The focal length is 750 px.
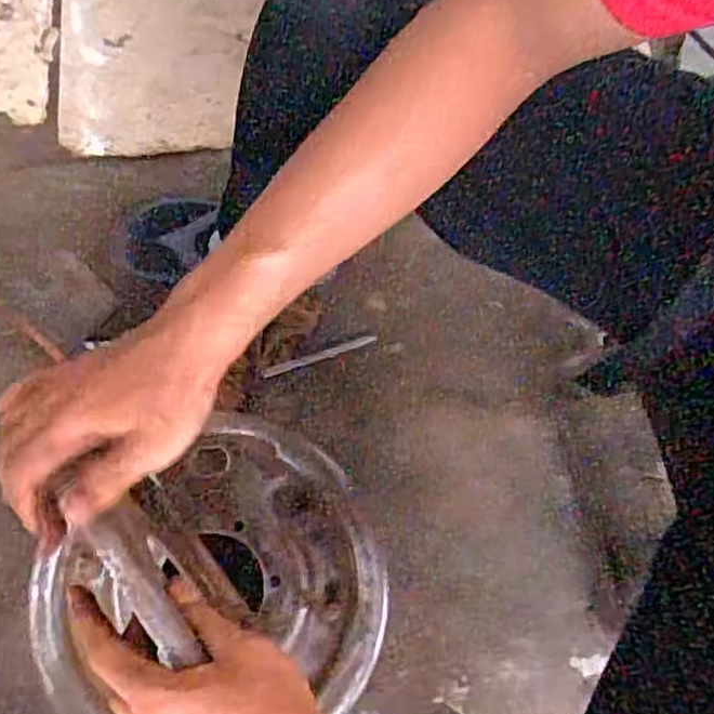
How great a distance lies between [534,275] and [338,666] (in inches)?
14.19

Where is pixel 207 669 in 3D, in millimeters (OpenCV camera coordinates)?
(-70, 146, 348)

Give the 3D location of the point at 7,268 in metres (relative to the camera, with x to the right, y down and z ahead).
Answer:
(-0.414, -0.104, 0.869)

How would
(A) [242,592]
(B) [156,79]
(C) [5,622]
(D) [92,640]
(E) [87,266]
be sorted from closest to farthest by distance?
(D) [92,640], (A) [242,592], (C) [5,622], (E) [87,266], (B) [156,79]

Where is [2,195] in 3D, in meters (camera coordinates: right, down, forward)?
(-0.432, -0.197, 0.895)

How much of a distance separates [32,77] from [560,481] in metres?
0.851

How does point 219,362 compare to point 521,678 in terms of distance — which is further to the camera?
point 521,678

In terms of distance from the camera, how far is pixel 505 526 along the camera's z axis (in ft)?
2.754

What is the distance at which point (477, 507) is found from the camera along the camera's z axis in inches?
33.27

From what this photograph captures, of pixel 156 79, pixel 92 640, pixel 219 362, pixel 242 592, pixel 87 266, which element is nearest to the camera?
pixel 92 640

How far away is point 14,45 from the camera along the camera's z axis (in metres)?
1.003

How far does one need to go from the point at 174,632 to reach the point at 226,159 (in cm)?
70.4

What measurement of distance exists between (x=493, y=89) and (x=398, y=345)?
20.05 inches

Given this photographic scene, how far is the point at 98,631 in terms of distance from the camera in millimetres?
349

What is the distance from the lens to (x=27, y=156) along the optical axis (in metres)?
0.939

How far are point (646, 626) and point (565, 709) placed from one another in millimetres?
358

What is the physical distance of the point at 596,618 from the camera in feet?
2.646

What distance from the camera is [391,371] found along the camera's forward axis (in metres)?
0.887

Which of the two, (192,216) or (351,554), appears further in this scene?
(192,216)

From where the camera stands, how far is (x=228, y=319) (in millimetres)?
400

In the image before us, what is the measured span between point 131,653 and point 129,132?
786 mm

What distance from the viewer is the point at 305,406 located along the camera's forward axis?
0.871 meters
